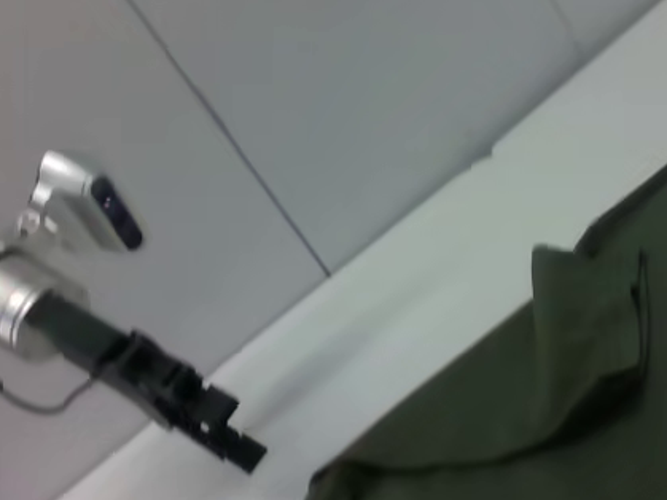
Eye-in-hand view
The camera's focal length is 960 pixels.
- front-most of the shirt near (656, 449), point (172, 94): The shirt near (656, 449).
- depth to point (613, 373): 48 centimetres.
- point (288, 117) depth estimate: 96 centimetres.
